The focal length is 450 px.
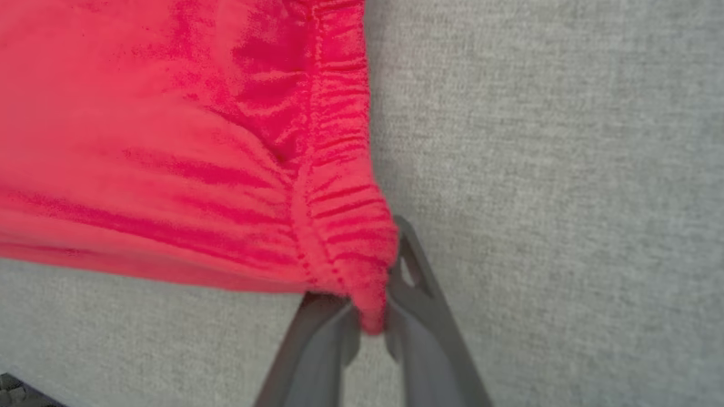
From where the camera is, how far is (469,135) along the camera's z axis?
0.402 ft

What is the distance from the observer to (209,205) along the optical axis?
133mm

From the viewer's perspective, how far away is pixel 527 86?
0.119 metres

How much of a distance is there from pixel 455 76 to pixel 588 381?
85mm

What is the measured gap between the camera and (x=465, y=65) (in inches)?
4.97

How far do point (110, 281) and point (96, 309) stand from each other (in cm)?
1.1

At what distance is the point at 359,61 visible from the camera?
13.3 cm

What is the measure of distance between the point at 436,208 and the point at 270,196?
47 mm

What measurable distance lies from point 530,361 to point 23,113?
7.90 inches

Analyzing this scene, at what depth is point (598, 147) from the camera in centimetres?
11.1

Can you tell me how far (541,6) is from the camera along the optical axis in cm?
12.2

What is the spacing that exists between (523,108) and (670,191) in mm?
40

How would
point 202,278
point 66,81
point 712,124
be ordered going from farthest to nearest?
point 66,81, point 202,278, point 712,124

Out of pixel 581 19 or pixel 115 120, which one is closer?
pixel 581 19

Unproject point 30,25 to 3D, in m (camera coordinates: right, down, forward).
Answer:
(-0.141, -0.076, 0.181)

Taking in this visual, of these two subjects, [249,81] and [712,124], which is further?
[249,81]

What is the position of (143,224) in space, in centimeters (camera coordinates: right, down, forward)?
(-6.9, 0.7, 13.9)

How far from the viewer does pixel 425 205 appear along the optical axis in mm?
124

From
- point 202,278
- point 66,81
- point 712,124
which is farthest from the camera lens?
point 66,81

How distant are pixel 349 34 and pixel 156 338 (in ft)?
0.384

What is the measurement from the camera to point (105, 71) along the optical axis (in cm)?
16.2

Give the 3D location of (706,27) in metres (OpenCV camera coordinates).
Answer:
(0.085, -0.043, 0.108)
